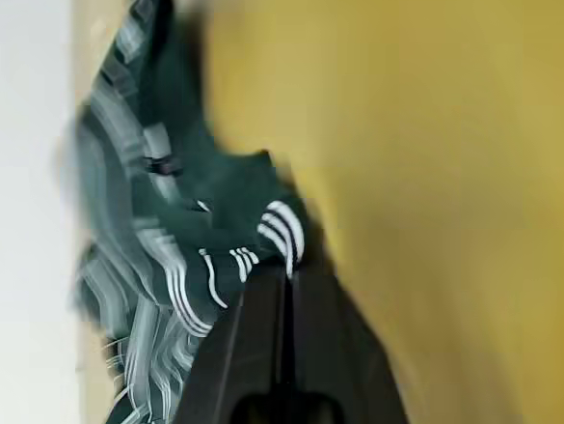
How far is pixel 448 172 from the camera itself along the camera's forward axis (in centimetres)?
8.9

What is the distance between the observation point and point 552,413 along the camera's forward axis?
66 mm

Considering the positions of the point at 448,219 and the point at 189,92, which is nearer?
the point at 448,219

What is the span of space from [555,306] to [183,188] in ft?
0.481

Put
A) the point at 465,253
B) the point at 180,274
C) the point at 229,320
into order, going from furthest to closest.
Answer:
the point at 180,274 > the point at 465,253 > the point at 229,320

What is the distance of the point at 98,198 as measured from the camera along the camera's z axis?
19.6 cm

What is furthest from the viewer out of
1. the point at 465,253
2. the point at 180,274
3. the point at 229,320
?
the point at 180,274

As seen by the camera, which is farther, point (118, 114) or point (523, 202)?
point (118, 114)

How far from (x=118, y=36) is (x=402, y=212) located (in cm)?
19.3

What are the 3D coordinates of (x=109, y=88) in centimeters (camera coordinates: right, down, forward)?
(-10.3, -7.4, 18.0)

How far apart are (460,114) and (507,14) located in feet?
0.086

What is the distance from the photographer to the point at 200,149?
0.158m

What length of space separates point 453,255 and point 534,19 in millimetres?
63

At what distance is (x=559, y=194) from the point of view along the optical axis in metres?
0.069

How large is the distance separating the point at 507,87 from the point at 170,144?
0.149 meters

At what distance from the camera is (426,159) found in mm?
94

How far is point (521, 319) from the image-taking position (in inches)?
2.87

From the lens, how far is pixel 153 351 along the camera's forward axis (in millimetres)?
172

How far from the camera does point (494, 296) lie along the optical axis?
0.256ft

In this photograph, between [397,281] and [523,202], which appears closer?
[523,202]

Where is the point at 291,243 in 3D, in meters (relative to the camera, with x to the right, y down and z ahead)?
(0.003, 0.010, 0.089)

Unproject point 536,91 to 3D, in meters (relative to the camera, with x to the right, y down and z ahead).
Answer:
(0.063, -0.030, 0.074)

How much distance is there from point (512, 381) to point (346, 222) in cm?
6.6
